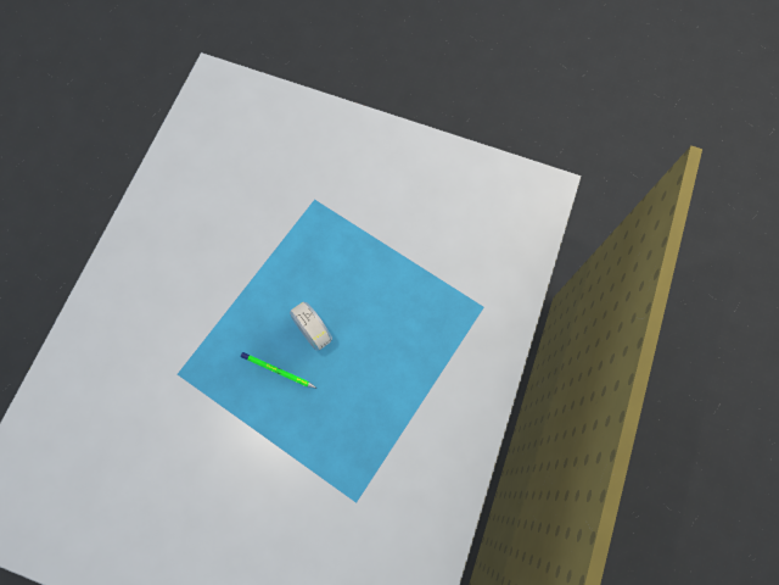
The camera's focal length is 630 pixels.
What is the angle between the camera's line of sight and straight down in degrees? 18°
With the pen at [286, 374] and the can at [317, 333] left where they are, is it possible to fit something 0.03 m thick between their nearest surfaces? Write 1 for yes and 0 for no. 1
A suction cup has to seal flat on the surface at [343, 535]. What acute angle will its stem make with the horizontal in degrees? 90°
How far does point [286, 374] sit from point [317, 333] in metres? 0.11 m
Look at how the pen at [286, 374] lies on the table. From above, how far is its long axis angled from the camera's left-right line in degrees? 24°
